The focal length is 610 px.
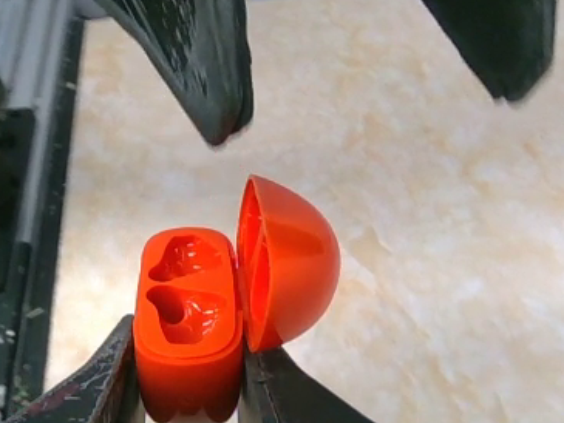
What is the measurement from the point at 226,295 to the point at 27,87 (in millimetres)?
544

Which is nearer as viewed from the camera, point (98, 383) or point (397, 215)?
point (98, 383)

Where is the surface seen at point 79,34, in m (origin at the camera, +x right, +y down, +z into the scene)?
(-0.217, -0.189, 0.639)

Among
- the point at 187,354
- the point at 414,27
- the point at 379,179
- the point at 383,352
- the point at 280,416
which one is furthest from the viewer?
the point at 414,27

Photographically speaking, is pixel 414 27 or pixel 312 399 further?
pixel 414 27

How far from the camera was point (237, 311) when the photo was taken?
0.393 feet

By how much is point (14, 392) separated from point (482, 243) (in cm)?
36.1

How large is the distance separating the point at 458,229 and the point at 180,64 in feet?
1.333

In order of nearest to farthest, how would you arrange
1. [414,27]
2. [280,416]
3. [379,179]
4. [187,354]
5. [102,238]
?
[280,416]
[187,354]
[102,238]
[379,179]
[414,27]

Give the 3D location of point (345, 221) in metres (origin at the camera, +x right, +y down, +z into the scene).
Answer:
(0.049, 0.008, 0.486)

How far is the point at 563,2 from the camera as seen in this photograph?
64.0 cm

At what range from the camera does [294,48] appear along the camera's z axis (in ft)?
2.005

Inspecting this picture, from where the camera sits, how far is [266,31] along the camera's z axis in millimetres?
629

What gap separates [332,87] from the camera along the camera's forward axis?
0.576 meters

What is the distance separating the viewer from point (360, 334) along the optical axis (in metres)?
0.429

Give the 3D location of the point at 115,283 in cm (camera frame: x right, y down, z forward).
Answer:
(-12.9, 5.5, 45.4)

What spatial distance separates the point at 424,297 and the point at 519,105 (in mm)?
216

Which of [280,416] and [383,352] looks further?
[383,352]

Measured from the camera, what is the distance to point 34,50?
620 mm

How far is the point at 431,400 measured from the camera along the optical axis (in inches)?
15.75

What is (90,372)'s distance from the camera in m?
0.100

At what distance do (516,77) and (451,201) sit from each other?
0.368 metres
